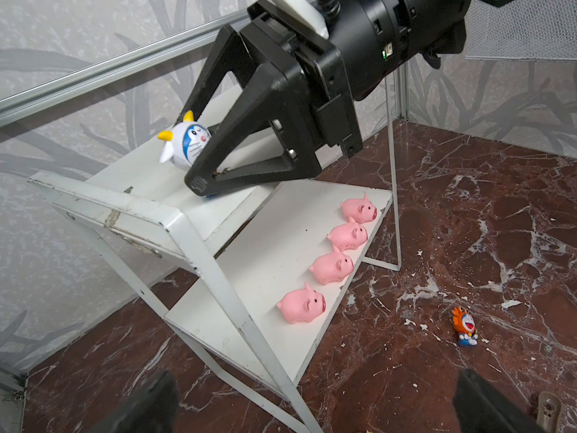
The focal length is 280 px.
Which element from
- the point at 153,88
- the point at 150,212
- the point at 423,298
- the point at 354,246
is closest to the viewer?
the point at 150,212

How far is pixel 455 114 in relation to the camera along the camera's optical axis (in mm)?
826

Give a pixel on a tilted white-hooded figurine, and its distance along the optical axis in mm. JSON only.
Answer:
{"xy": [185, 143], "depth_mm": 174}

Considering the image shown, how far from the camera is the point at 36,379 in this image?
59.5cm

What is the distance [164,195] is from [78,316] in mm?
620

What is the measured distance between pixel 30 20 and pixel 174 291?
0.486 metres

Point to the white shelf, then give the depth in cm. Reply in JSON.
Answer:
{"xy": [259, 274], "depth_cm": 37.4}

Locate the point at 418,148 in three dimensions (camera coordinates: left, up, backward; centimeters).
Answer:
(-36.2, 17.5, -76.4)

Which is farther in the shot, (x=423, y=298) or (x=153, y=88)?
(x=153, y=88)

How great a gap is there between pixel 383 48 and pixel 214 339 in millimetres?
305

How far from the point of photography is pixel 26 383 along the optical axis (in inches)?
24.22

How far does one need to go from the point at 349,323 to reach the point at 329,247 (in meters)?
0.165

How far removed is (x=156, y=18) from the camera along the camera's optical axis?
0.557m

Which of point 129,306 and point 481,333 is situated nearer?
point 481,333

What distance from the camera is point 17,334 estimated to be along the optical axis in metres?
0.618

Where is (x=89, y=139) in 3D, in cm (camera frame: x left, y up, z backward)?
(36.3, 13.2, -56.8)

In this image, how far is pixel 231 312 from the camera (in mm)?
180

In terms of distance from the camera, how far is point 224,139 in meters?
0.160

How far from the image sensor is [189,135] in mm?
174
